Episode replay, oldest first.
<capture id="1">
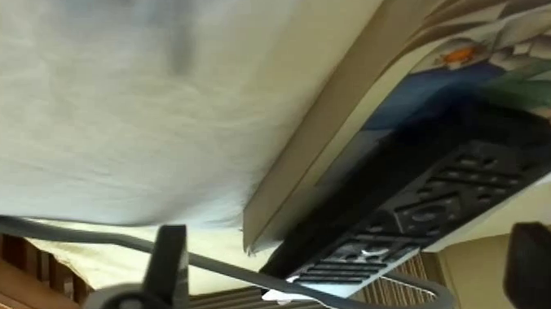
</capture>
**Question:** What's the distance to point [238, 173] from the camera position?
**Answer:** 26.6 cm

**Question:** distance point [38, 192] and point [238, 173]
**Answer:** 8.6 cm

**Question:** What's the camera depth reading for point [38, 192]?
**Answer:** 24.9 cm

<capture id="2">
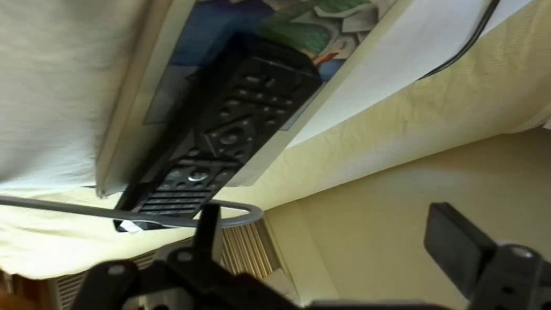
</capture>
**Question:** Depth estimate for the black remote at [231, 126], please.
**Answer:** 19.3 cm

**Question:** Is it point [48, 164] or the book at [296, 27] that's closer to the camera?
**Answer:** the book at [296, 27]

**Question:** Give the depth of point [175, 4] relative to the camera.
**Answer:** 14.8 cm

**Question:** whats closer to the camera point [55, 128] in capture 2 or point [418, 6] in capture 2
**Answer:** point [55, 128] in capture 2

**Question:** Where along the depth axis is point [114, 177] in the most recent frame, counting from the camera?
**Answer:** 22.3 cm

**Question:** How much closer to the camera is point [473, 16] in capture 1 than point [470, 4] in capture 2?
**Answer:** 11.0 cm

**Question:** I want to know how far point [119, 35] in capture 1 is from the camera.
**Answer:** 17.3 cm

